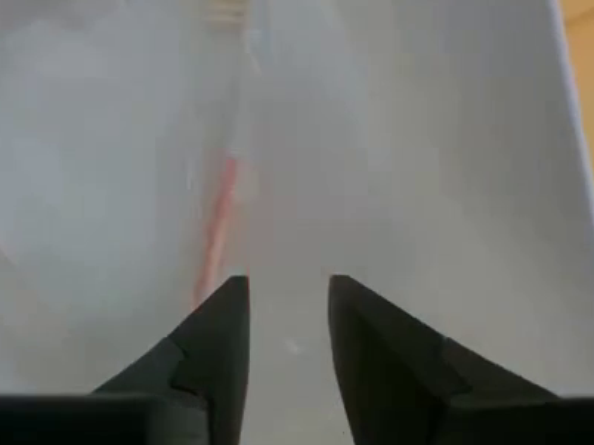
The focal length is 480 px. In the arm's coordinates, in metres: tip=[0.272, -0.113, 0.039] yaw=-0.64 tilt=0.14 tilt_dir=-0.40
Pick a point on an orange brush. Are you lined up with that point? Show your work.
Orange brush: pixel (217, 223)
Spot straight below the gripper: (261, 213)
Gap right in the picture ≈ -0.015 m
Gap up in the picture ≈ -0.002 m
Picture right, in the arm's axes = (cos(yaw), sin(yaw)) = (cos(-0.64), sin(-0.64)) = (0.802, -0.597)
Picture up, in the arm's axes = (-sin(yaw), cos(yaw)) = (0.597, 0.802)
Move = gap right · picture right + gap up · picture up = -0.015 · (0.802, -0.597) + (-0.002) · (0.597, 0.802) = (-0.013, 0.007) m
Target = tip + move = (0.272, -0.113) + (-0.013, 0.007) = (0.259, -0.106) m
Distance to move = √((-0.013)² + 0.007²) = 0.015 m
Lined up (within 0.02 m)? 0.015 < 0.02, so yes
